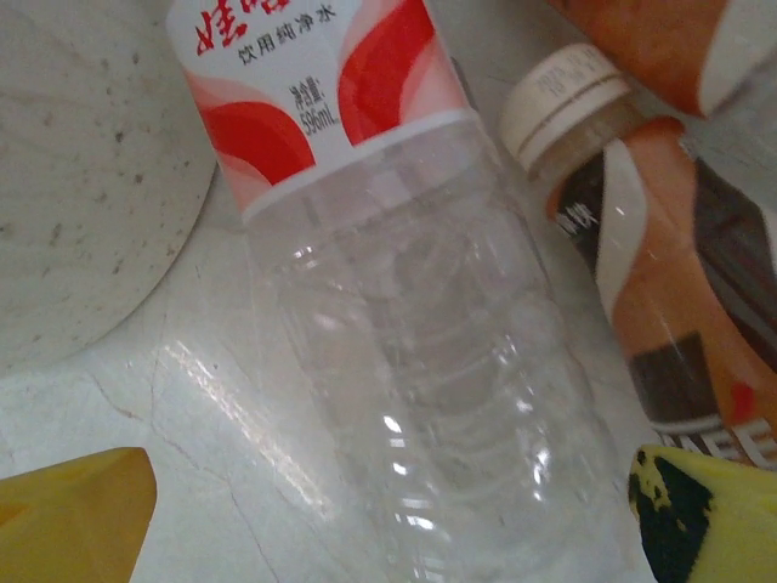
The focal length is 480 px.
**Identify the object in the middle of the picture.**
It is a clear plastic water bottle.

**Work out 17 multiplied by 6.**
102

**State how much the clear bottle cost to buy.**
Can't tell from the photo

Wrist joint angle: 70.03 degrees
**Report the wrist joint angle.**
70.03 degrees

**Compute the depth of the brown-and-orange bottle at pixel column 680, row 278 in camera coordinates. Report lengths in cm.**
9.9 cm.

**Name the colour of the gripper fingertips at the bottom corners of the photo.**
Yellow

